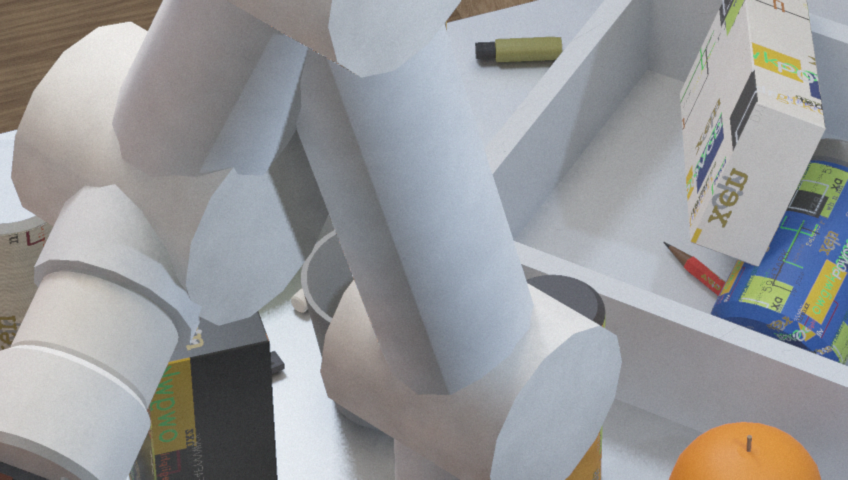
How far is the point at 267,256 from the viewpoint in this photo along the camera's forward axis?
1740 millimetres

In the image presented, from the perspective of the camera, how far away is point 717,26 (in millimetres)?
2222

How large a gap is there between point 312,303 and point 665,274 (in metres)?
0.234

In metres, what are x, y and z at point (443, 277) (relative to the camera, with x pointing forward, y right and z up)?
(1.759, 0.009, -0.017)

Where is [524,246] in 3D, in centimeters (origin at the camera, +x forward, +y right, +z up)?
(212.3, 5.4, -0.3)

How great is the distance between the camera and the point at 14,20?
3.610m

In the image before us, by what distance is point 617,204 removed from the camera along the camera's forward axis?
2250mm

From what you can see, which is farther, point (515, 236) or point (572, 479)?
point (515, 236)

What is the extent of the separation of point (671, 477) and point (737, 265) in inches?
5.63

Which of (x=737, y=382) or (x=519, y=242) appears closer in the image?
(x=737, y=382)

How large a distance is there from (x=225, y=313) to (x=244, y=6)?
0.194m

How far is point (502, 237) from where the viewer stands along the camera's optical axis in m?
1.782

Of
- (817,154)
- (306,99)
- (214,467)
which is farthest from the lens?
(817,154)

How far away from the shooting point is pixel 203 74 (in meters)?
1.638

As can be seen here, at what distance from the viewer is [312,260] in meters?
2.104

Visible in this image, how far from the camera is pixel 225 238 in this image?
5.596ft

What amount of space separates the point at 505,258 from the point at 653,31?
1.794 ft
